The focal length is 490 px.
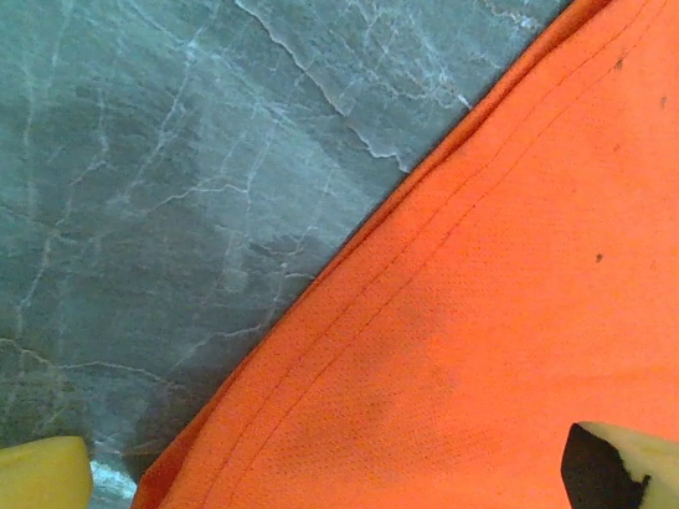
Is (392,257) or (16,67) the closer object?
(16,67)

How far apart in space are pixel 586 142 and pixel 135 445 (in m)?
0.135

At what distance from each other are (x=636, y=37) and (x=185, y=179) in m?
0.123

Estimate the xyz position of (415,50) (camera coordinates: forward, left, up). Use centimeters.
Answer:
(10.9, -1.7, 4.5)

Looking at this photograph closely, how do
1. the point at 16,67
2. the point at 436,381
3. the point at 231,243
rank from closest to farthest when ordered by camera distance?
the point at 16,67 → the point at 231,243 → the point at 436,381

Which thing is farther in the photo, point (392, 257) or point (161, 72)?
point (392, 257)

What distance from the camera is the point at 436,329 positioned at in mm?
125

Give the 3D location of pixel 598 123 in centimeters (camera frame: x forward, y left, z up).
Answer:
(13.5, -7.0, 3.5)

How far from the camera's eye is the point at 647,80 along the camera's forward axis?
0.139m

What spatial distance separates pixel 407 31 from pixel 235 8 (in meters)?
0.038

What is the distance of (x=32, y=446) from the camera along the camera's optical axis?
0.082 metres

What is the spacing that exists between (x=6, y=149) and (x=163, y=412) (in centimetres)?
5.9

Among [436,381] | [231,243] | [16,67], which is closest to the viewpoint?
[16,67]

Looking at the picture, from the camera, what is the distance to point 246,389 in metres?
0.106

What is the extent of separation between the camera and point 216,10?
91 millimetres

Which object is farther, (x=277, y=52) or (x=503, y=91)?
(x=503, y=91)

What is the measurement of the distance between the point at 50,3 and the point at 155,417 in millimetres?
80

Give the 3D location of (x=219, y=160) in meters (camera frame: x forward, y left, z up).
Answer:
(0.096, 0.024, 0.019)

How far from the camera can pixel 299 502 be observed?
0.114 m

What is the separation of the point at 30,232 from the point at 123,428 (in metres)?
0.044

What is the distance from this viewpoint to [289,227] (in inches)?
4.14

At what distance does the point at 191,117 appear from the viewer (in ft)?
0.304

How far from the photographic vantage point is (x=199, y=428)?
0.103 m
